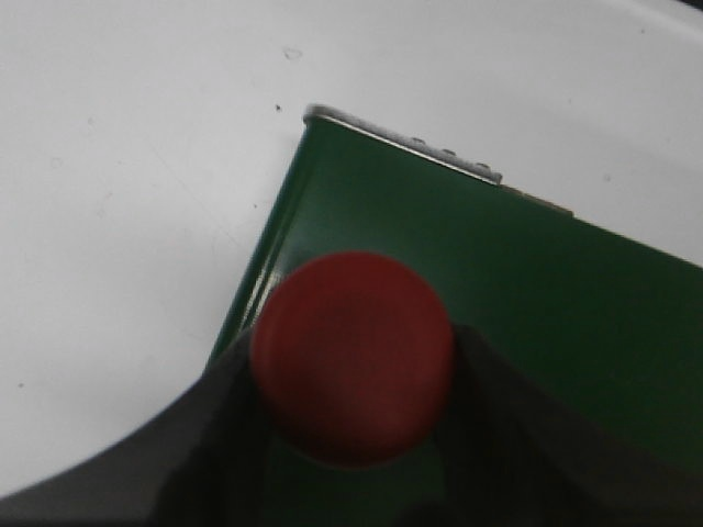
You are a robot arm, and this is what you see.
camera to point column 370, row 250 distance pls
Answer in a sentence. The camera is 20.3 cm from point column 370, row 250.
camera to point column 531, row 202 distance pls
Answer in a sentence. The camera is 21.3 cm from point column 531, row 202.
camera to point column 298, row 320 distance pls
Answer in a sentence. The camera is 10.2 cm from point column 298, row 320.
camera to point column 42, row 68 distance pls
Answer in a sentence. The camera is 26.4 cm from point column 42, row 68.
